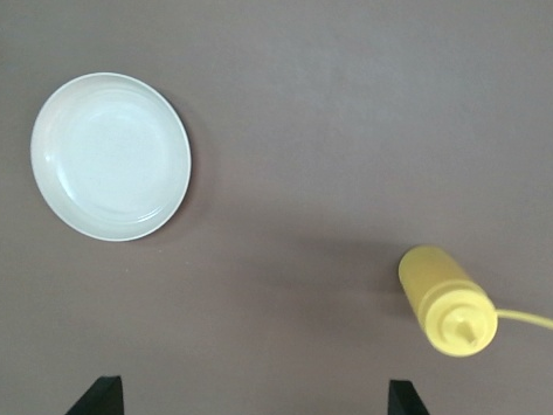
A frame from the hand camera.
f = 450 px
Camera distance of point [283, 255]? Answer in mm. 560 millimetres
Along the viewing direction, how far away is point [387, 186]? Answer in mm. 531 millimetres
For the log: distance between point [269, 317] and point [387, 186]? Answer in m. 0.221 metres
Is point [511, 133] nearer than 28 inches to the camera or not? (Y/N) Y
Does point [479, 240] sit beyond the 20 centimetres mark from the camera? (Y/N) Y
